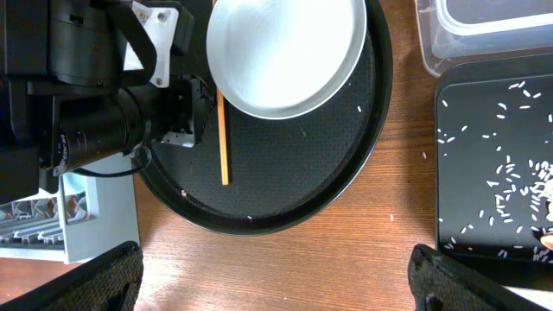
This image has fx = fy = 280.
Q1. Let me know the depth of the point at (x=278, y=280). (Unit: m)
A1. 0.344

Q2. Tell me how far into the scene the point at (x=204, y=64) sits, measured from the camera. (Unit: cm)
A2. 36.7

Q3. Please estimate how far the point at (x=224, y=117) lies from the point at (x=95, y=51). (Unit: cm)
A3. 20.0

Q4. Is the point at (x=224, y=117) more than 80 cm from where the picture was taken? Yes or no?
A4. No.

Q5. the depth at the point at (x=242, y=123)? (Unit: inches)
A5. 13.8

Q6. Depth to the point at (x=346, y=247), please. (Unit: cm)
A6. 31.3

